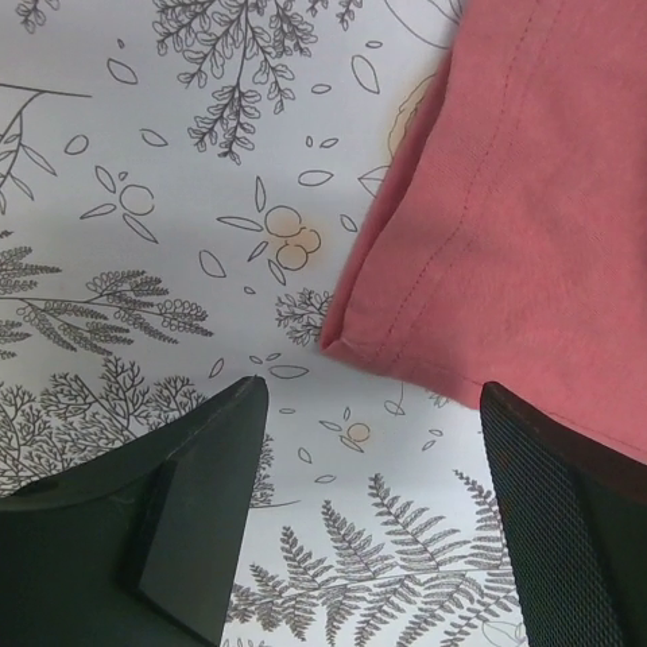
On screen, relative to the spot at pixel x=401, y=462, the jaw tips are higher.
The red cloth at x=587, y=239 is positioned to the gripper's right.
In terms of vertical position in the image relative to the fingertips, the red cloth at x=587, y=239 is further up.
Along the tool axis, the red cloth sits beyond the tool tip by 1.5 in.
